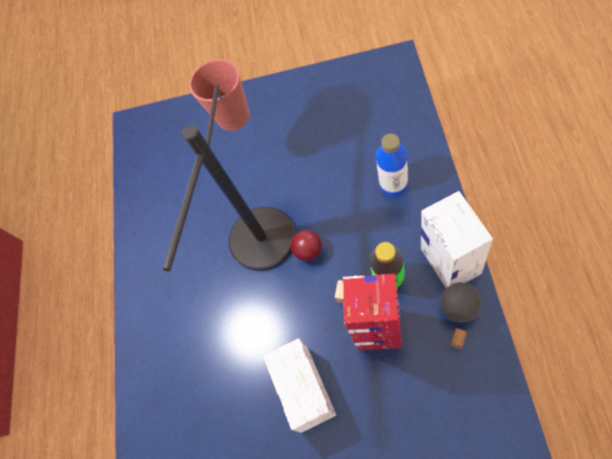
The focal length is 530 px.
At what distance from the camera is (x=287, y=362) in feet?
2.777

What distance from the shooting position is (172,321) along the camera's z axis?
3.261 feet

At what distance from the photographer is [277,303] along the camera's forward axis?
96.9cm

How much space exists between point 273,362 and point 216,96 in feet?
1.371

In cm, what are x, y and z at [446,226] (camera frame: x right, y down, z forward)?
(21.4, -0.5, 79.6)

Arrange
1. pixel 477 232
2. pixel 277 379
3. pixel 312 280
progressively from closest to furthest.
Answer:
pixel 477 232 → pixel 277 379 → pixel 312 280

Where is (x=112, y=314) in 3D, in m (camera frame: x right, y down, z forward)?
(-0.633, 0.279, 1.791)

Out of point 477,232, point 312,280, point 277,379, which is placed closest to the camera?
point 477,232

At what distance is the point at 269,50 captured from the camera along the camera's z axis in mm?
2133

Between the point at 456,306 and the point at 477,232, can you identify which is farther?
the point at 456,306

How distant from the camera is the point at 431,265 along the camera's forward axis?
0.942 metres

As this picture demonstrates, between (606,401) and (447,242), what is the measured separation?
0.973 m

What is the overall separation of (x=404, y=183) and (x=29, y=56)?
2.050 m

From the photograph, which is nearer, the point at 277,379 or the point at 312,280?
the point at 277,379

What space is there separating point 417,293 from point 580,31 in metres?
1.521

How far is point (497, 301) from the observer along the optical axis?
0.893 m

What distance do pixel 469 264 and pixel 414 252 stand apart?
0.141 m

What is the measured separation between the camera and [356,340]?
833 millimetres

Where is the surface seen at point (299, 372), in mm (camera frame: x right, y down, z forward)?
(-10, 224, 837)

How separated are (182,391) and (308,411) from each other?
25.2 centimetres

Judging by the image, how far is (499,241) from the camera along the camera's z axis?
1637 millimetres

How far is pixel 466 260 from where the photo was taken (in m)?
0.803
